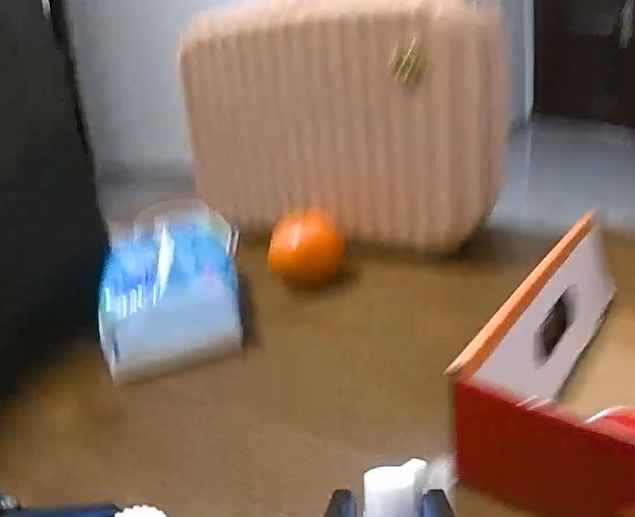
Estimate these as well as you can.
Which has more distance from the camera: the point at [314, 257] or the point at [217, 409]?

the point at [314, 257]

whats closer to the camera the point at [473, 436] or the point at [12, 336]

the point at [473, 436]

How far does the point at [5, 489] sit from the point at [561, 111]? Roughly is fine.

186 inches

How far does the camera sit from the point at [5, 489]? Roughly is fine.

12 inches

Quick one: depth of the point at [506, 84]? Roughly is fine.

20 inches

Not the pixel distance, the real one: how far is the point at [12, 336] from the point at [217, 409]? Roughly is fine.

8 inches

